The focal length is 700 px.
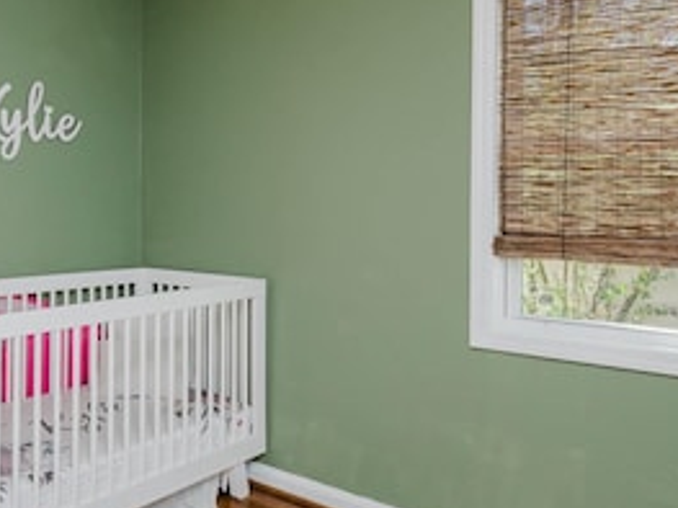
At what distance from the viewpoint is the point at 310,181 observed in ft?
9.64

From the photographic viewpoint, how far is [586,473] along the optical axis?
2.45 m

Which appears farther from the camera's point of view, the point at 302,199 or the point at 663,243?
the point at 302,199

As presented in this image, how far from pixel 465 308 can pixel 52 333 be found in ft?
4.69

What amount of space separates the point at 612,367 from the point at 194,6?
2278mm

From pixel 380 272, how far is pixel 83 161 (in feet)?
4.78

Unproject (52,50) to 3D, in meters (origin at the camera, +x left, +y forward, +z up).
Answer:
(1.28, 2.91, 0.92)

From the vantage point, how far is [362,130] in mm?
2814

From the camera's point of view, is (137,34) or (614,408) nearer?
(614,408)

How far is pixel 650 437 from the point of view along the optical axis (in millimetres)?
2371

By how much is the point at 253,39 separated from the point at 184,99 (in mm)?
470

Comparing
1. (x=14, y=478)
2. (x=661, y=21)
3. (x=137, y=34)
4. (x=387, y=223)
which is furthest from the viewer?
(x=137, y=34)

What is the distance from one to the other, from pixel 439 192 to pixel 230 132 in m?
1.01

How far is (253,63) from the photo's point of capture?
3.05 metres

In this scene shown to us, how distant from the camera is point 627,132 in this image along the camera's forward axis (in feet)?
7.87

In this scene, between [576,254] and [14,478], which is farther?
[576,254]

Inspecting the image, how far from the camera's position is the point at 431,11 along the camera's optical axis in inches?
105

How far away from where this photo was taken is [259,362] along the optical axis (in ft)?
9.73

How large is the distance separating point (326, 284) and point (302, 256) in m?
0.16

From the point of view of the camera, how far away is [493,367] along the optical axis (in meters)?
2.58

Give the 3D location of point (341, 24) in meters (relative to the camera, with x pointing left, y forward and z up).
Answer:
(0.02, 2.84, 0.91)

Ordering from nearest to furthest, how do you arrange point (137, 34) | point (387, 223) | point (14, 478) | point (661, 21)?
point (14, 478), point (661, 21), point (387, 223), point (137, 34)

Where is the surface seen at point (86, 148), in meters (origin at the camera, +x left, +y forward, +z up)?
(1.20, 3.11, 0.50)
